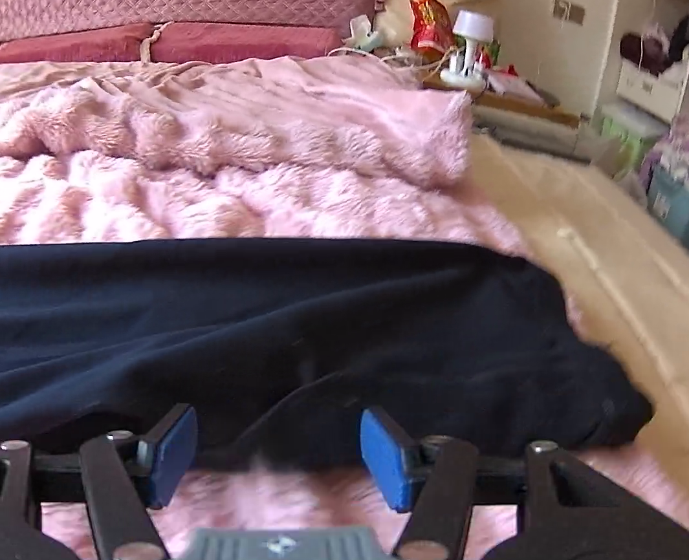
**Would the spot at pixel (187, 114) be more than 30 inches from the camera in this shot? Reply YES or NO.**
NO.

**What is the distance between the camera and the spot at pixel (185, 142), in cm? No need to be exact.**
54 centimeters.

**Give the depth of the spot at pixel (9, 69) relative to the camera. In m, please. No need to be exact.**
0.88 meters.

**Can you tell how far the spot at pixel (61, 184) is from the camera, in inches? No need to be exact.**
18 inches.

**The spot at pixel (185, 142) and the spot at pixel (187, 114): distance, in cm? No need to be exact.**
6 centimeters.

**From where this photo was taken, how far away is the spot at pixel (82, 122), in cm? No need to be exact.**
52 centimeters.

